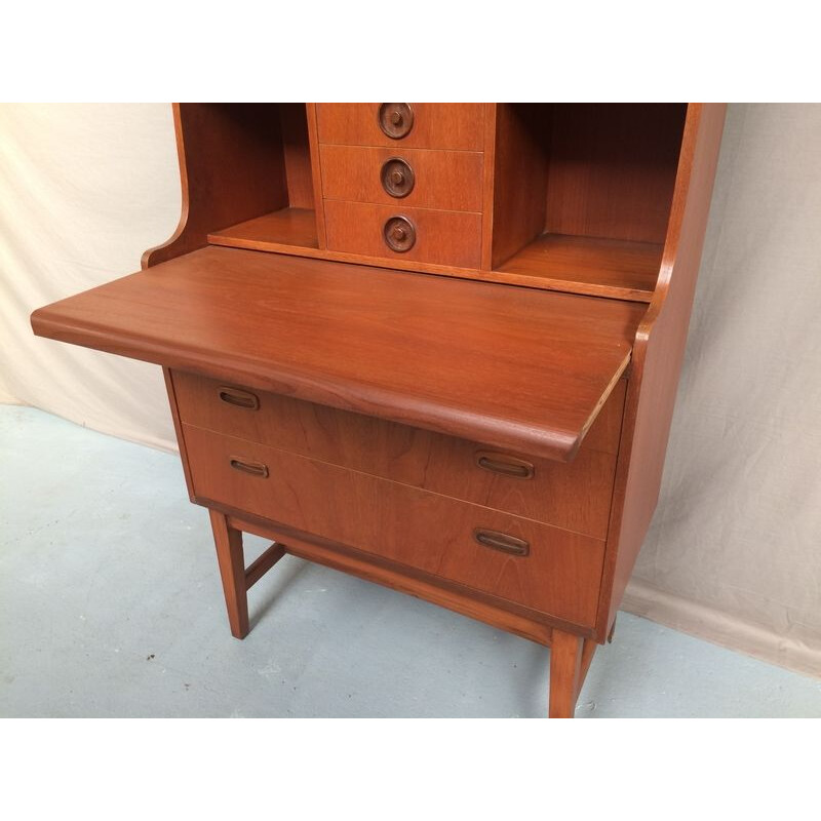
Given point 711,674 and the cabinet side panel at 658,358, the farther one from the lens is point 711,674.
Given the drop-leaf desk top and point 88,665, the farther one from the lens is point 88,665.
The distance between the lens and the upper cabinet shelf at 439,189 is 1.67 m.
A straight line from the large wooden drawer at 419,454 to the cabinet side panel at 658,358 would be 0.39 m long.
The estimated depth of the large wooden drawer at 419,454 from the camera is 1.61 m.
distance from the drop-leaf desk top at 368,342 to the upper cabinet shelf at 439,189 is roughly 0.34 m
